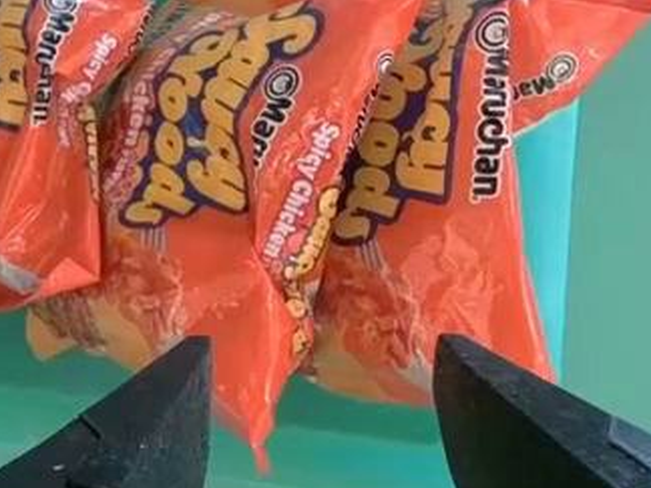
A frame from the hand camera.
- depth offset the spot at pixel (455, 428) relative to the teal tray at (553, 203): -8.7 cm
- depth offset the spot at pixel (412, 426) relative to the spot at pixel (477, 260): 7.0 cm
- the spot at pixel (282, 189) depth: 17.5 cm
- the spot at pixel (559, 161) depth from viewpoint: 18.9 cm
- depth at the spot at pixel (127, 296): 19.3 cm
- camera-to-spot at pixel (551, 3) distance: 17.1 cm
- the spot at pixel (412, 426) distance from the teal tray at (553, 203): 9.5 cm
